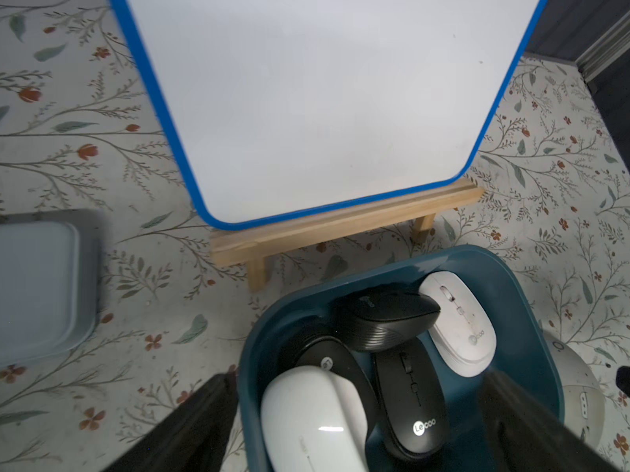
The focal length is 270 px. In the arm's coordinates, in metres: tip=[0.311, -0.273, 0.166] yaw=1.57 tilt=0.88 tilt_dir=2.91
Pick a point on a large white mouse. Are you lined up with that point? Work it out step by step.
Large white mouse: at (316, 412)
Where the gripper would land if lowered straight down: (314, 367)
Offset right in the image ≈ 0.002 m
Offset up in the image ≈ -0.025 m
Image right, in the arm's axes = (cos(yaw), sin(yaw)) = (cos(1.57), sin(1.57)) = (0.001, 1.000)
Image up, in the arm's axes = (-sin(yaw), cos(yaw)) = (-1.000, 0.001)
Move = offset right × image right + offset up × image up = 0.002 × (0.001, 1.000) + (-0.025) × (-1.000, 0.001) = (0.025, 0.002) m
Goal = tip + move = (0.311, -0.273) + (0.025, 0.002) = (0.336, -0.271) m
Distance to move = √(0.025² + 0.002²) = 0.025 m
Lined up (within 0.02 m)? 0.025 ≥ 0.02, so no
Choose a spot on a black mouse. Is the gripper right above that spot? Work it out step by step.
Black mouse: at (411, 405)
Where the gripper would land if lowered straight down: (314, 367)
Offset right in the image ≈ 0.085 m
Offset up in the image ≈ -0.029 m
Image right, in the arm's axes = (cos(yaw), sin(yaw)) = (cos(1.57), sin(1.57)) = (0.001, 1.000)
Image up, in the arm's axes = (-sin(yaw), cos(yaw)) = (-1.000, 0.001)
Move = offset right × image right + offset up × image up = 0.085 × (0.001, 1.000) + (-0.029) × (-1.000, 0.001) = (0.029, 0.085) m
Goal = tip + move = (0.311, -0.273) + (0.029, 0.085) = (0.340, -0.188) m
Distance to move = √(0.029² + 0.085²) = 0.090 m
Lined up (within 0.02 m)? 0.090 ≥ 0.02, so no
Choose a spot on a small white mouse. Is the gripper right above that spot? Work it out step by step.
Small white mouse: at (460, 326)
Where the gripper would land if lowered straight down: (314, 367)
Offset right in the image ≈ 0.141 m
Offset up in the image ≈ 0.030 m
Image right, in the arm's axes = (cos(yaw), sin(yaw)) = (cos(1.57), sin(1.57)) = (0.001, 1.000)
Image up, in the arm's axes = (-sin(yaw), cos(yaw)) = (-1.000, 0.001)
Move = offset right × image right + offset up × image up = 0.141 × (0.001, 1.000) + 0.030 × (-1.000, 0.001) = (-0.030, 0.141) m
Goal = tip + move = (0.311, -0.273) + (-0.030, 0.141) = (0.281, -0.132) m
Distance to move = √((-0.030)² + 0.141²) = 0.144 m
Lined up (within 0.02 m)? 0.144 ≥ 0.02, so no
